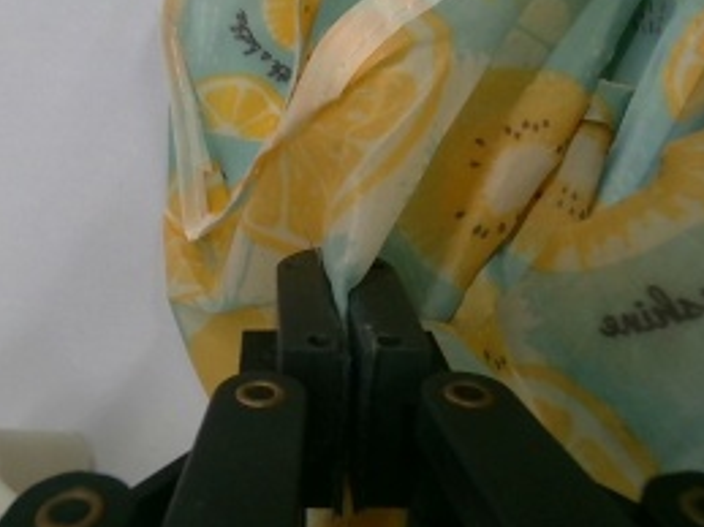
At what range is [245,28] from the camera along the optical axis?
145 mm

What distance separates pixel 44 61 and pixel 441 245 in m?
0.15

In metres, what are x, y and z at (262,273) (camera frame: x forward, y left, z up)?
(0.118, 0.018, -0.002)

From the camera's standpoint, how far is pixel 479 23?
0.312ft

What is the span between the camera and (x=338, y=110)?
0.10m

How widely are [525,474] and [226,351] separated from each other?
0.08 metres

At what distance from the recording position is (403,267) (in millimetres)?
106

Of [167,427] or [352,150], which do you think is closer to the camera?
[352,150]

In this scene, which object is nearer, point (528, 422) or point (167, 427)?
point (528, 422)

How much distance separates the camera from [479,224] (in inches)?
4.21

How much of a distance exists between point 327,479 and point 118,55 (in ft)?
0.50

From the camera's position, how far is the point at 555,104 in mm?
110

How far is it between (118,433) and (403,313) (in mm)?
96

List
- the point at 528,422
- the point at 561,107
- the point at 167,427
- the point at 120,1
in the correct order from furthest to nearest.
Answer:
1. the point at 120,1
2. the point at 167,427
3. the point at 561,107
4. the point at 528,422

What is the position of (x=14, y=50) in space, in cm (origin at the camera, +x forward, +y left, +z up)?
(18.4, 11.3, 7.2)

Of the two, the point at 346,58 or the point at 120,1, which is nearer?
the point at 346,58

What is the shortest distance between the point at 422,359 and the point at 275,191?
0.149 feet

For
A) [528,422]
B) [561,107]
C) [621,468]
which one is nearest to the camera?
[528,422]

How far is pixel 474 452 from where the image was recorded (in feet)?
0.21

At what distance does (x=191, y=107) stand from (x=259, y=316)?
0.06m

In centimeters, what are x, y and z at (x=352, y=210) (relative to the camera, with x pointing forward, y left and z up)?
(9.3, 0.0, 0.8)

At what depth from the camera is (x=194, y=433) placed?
0.466ft

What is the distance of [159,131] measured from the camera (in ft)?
0.55
